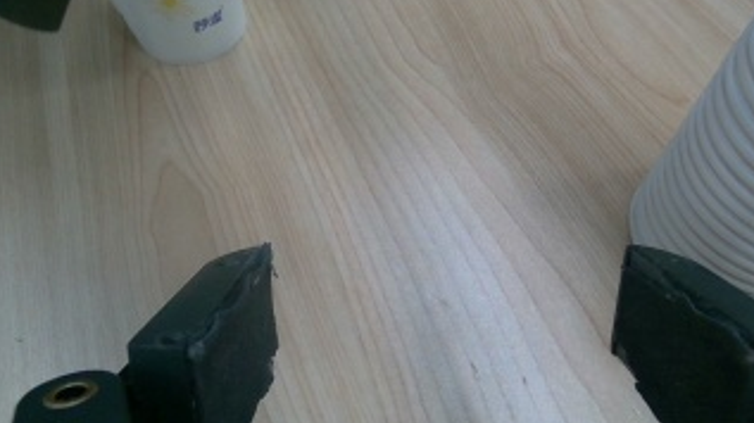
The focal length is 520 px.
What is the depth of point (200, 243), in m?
0.200
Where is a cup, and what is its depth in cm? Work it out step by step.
Location: (179, 3)
Opposite edges: (122, 15), (243, 15)
Span in the image = 243 − 122 = 121 px
Actual span ≈ 5.2 cm
Depth = focal length × actual span ÷ span in the image = 520 × 5.2 ÷ 121 = 22.3 cm
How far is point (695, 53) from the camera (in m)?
0.248
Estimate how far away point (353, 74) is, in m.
0.242
